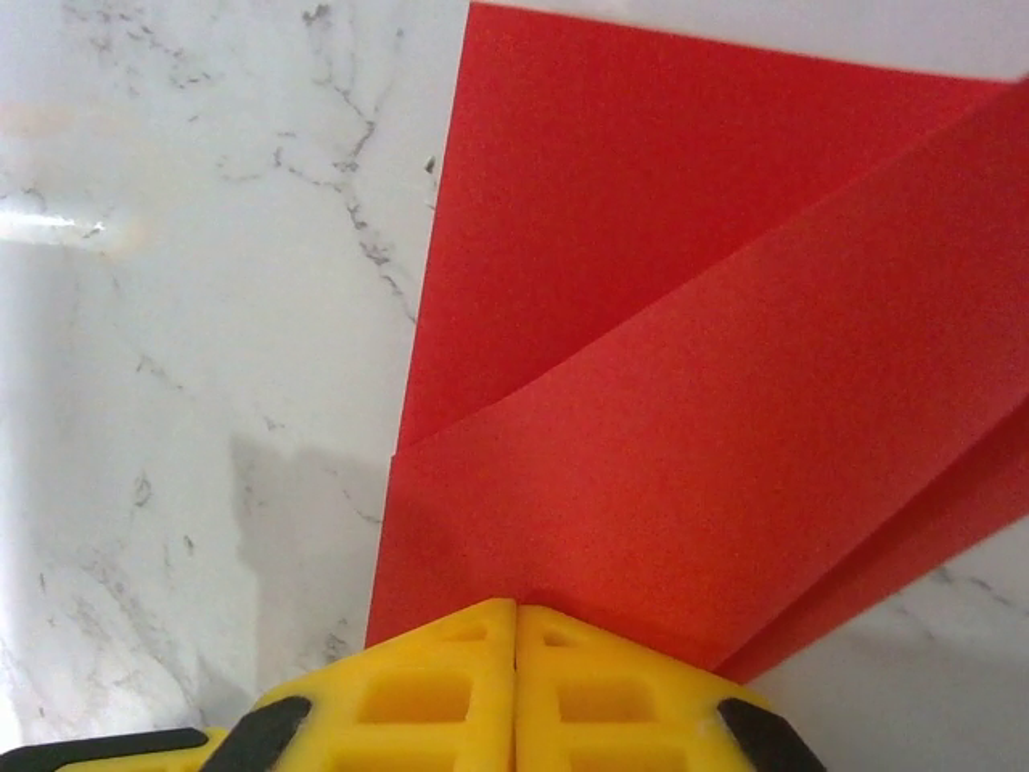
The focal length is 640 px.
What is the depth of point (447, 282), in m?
0.09
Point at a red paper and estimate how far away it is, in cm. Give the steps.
Pixel: (648, 451)
Opposite edges: (421, 322), (1010, 411)
Span in pixels = √((1010 − 421)² + (411 − 322)²) = 596 px
Physical span ≈ 7.2 cm
Depth = focal length × physical span ÷ span in pixels = 640 × 7.2 ÷ 596 = 7.7 cm
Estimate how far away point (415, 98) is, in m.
0.09
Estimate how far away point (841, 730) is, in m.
0.07
